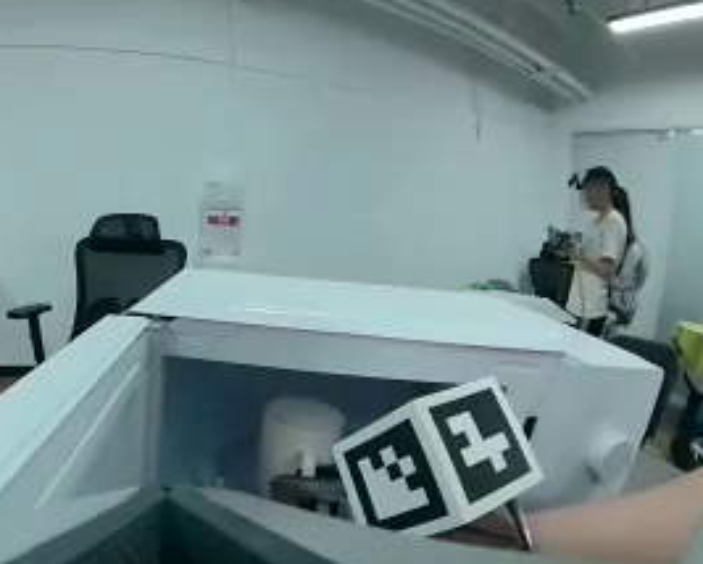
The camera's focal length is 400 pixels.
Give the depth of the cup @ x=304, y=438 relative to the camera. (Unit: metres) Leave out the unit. 0.37
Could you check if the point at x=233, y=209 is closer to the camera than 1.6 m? No.
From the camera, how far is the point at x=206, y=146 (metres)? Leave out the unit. 2.35
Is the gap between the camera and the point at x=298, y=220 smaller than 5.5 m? Yes.
